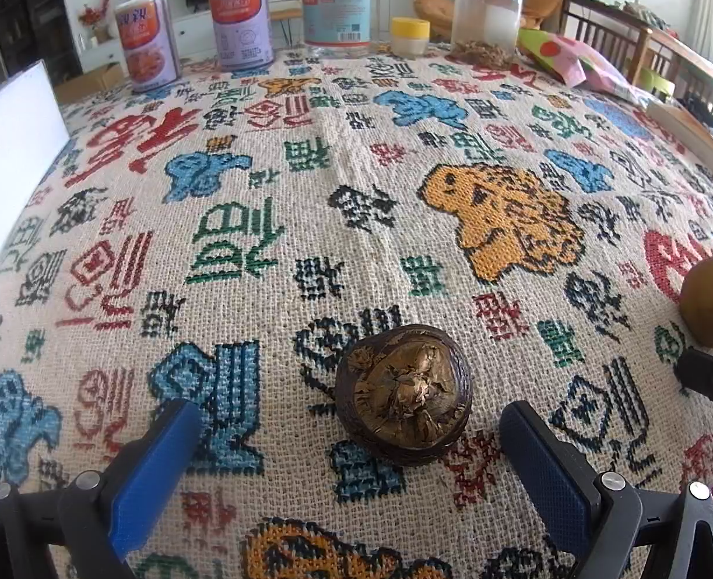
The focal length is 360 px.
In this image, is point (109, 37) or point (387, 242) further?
point (109, 37)

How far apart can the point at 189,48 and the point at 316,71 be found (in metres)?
2.531

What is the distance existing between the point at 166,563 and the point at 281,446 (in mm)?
58

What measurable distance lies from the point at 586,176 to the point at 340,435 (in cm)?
23.8

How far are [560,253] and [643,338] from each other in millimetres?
61

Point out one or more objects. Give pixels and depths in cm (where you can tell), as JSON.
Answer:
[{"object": "glass jar", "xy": [339, 7]}, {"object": "patterned tablecloth", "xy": [294, 196], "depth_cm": 18.2}, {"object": "small yellow-lidded jar", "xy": [409, 37], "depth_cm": 34.0}, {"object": "dark brown wrinkled fruit", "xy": [403, 395], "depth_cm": 8.5}, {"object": "black-lidded jar", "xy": [488, 16], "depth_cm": 31.7}]

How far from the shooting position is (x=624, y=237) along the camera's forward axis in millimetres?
171

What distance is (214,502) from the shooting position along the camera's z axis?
0.091 m

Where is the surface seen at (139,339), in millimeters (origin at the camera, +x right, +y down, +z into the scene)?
(-89, 20, 127)

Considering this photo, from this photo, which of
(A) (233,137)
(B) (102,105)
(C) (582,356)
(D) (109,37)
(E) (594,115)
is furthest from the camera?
(D) (109,37)

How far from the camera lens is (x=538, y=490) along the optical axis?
0.246 ft

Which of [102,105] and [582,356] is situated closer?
[582,356]

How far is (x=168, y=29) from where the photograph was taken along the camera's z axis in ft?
0.944

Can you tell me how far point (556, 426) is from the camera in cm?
10.7

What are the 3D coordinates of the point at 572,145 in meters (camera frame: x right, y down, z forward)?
(0.177, -0.119, 0.239)

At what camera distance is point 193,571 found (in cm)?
7.6

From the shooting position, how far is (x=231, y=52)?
31.0cm

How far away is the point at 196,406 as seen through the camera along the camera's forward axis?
103mm
